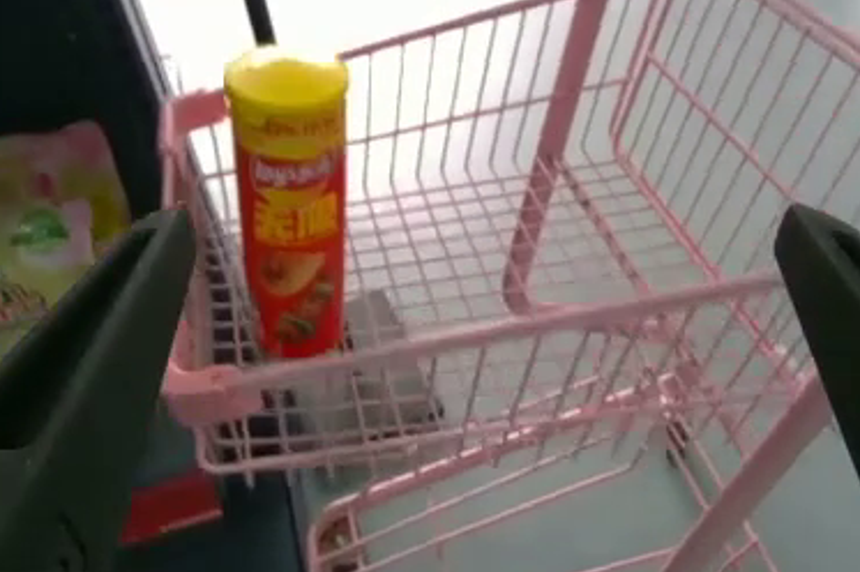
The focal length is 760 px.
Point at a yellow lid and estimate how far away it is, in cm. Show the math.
Pixel: (284, 81)
Endpoints: (224, 79), (346, 79)
Size in pixels = 346 - 224 = 122 px
Physical size ≈ 6.5 cm
Distance = focal length * physical size / size in pixels = 760 * 6.5 / 122 = 40.5 cm
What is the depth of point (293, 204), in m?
0.437
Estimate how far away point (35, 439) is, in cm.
8.3
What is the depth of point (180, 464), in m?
0.600
